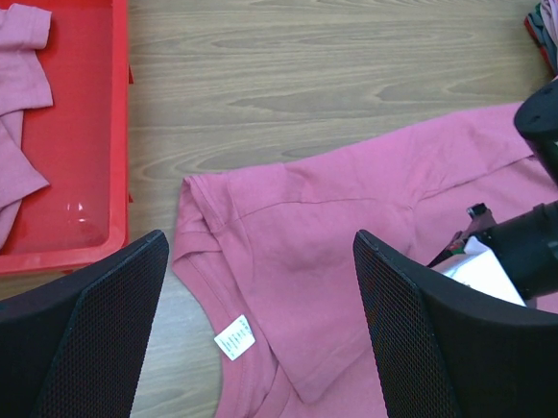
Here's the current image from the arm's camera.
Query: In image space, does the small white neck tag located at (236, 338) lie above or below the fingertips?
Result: below
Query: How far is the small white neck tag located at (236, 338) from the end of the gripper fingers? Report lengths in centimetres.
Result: 22.0 cm
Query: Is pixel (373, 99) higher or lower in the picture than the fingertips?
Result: higher
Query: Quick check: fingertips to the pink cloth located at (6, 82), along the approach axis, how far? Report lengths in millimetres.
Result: 255 mm
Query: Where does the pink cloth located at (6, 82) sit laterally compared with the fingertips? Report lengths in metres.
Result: 0.273 m to the left
